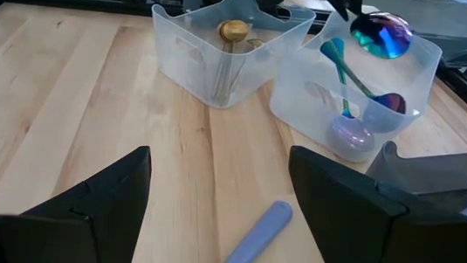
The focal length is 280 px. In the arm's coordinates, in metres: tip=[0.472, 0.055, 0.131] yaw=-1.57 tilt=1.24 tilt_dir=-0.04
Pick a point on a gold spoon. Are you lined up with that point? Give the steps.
Gold spoon: at (231, 33)
Where the gripper would land if it went straight down: below the picture
Offset right in the picture ≈ 0.052 m
Offset up in the picture ≈ 0.329 m
Picture right, in the arm's axes = (cos(yaw), sin(yaw)) = (cos(-1.57), sin(-1.57)) = (0.001, -1.000)
Picture up, in the arm's axes = (-sin(yaw), cos(yaw)) = (1.000, 0.001)
Move = offset right * picture right + offset up * picture up = 0.052 * (0.001, -1.000) + 0.329 * (1.000, 0.001) = (0.329, -0.052) m
Target = tip + move = (0.472, 0.055) + (0.329, -0.052) = (0.801, 0.003) m
Length of the move = sqrt(0.329^2 + (-0.052)^2) = 0.333 m
Lined up (within 0.02 m)? 0.333 >= 0.02, so no
